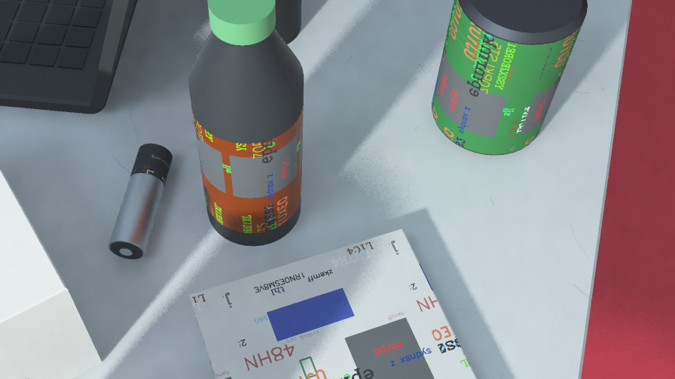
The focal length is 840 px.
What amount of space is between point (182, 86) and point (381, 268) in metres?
0.193

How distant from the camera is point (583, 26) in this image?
61.6cm

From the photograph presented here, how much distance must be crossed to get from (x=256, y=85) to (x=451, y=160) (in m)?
0.188

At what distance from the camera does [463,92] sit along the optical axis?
1.660 ft

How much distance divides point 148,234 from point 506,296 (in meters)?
0.210

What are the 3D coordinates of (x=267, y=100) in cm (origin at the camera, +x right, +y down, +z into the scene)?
(-3.3, -4.2, 39.9)

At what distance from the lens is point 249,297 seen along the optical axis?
1.522 feet

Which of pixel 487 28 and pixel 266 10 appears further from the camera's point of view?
pixel 487 28

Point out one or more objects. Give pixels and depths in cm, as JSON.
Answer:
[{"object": "can", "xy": [502, 70], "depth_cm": 47.6}, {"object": "battery", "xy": [141, 202], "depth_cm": 48.8}, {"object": "bottle", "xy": [248, 123], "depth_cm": 40.3}]

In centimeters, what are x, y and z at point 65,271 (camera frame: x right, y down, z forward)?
(-15.6, 4.7, 48.4)

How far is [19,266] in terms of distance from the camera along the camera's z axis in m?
0.387

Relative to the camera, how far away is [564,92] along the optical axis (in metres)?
0.579

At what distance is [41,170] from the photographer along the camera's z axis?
522mm

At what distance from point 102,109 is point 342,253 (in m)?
0.187

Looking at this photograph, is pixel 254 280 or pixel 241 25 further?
pixel 254 280

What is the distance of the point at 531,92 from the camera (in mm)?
491

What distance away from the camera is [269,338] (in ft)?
1.480

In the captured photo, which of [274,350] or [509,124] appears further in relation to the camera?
[509,124]
